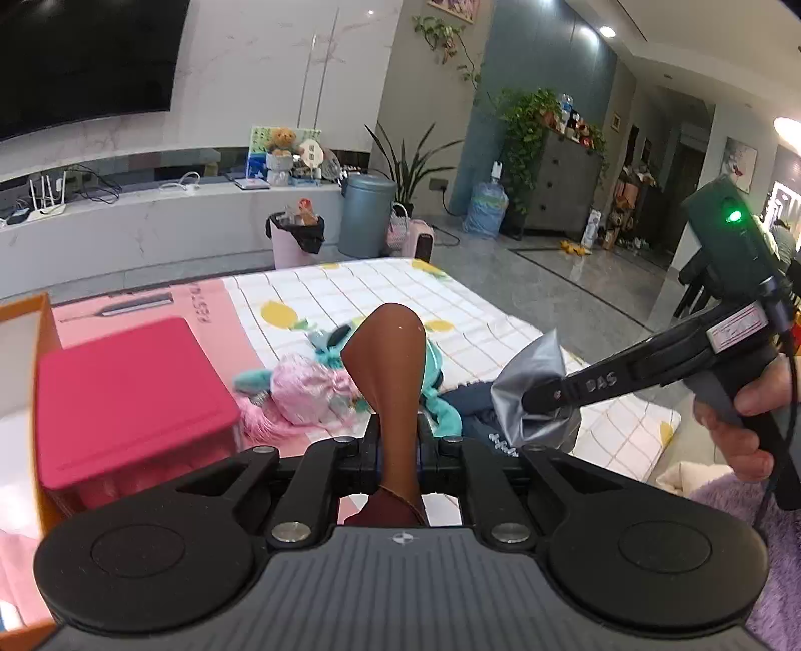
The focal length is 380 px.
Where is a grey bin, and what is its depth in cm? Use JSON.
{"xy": [368, 195], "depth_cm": 161.8}
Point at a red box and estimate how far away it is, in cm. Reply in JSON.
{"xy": [134, 410], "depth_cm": 14.9}
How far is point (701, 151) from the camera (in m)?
3.556
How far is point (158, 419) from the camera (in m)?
0.149
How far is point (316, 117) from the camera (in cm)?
166.2
